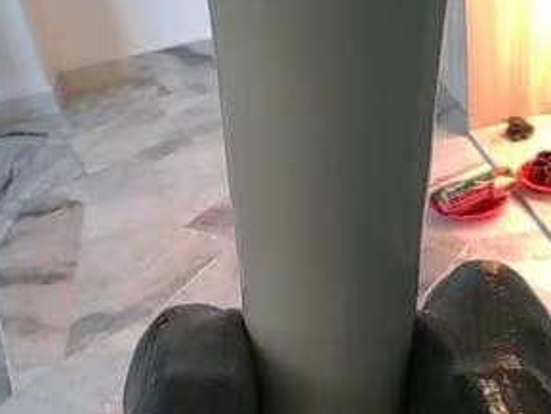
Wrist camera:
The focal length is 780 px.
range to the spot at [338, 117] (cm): 7.1
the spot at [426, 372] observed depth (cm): 8.8
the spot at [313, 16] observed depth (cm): 6.7
